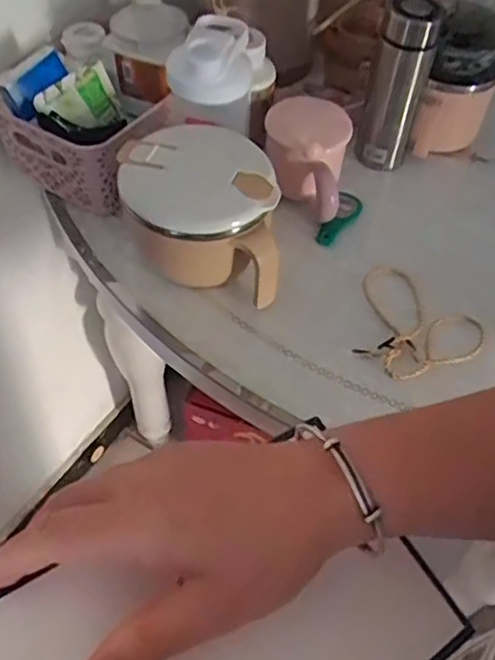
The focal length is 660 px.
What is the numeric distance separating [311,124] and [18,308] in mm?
539

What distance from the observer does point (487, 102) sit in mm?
1016

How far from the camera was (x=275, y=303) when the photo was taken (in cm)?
72.3

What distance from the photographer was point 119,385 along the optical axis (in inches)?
55.58

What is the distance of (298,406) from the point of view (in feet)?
2.101

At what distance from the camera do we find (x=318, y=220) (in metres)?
0.816

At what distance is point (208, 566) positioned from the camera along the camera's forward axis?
25.9cm

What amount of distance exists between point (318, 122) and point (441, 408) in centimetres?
55.8

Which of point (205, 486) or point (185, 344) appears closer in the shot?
point (205, 486)

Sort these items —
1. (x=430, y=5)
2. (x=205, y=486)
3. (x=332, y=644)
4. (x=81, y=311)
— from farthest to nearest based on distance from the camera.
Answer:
(x=81, y=311) > (x=430, y=5) > (x=332, y=644) > (x=205, y=486)

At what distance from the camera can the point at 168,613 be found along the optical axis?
25.9 centimetres

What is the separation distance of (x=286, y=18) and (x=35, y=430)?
2.760ft

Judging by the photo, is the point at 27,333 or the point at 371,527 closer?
the point at 371,527

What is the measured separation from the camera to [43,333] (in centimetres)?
112.1

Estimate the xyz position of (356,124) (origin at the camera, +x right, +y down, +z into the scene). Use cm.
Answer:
(15.3, -28.7, 92.6)

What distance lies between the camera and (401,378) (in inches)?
26.38

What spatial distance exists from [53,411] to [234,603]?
41.80 inches

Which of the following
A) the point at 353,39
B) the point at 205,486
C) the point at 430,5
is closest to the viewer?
the point at 205,486

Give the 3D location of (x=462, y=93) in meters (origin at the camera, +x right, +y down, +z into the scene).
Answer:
(0.319, -0.349, 0.971)

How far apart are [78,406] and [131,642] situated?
1106 millimetres

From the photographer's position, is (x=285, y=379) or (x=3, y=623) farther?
(x=285, y=379)

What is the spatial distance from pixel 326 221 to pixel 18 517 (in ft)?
2.935

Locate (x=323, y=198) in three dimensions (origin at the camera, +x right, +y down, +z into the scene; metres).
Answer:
(0.093, -0.160, 0.805)
